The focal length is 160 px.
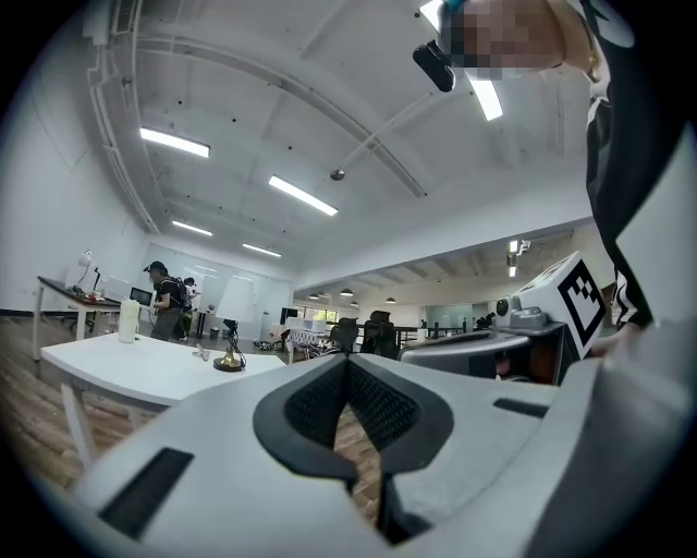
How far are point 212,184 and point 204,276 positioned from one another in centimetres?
281.9

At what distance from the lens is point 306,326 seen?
3116 millimetres

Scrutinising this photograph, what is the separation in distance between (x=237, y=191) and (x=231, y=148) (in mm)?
1263

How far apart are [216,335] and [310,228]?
4.268 meters

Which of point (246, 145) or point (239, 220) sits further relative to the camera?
point (239, 220)

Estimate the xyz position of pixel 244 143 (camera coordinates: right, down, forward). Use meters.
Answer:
(-1.788, -2.320, 2.089)

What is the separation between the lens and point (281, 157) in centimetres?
246.0

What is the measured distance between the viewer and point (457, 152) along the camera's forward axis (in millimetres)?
1930

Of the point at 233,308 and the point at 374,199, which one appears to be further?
the point at 374,199

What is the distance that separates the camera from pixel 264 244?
5.685 metres

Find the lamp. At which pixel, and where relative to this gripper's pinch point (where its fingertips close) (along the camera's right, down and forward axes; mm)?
(230, 338), offset (-507, 207, 478)

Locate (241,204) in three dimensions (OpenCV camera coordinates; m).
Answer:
(-2.861, -1.958, 3.749)

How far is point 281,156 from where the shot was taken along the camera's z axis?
2442 mm

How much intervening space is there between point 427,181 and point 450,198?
1.727ft

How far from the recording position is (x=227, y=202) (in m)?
3.622

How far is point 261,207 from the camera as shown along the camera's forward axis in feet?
12.803

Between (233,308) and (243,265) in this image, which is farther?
(243,265)

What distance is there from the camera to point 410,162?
2.285m

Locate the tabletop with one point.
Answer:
(130, 372)
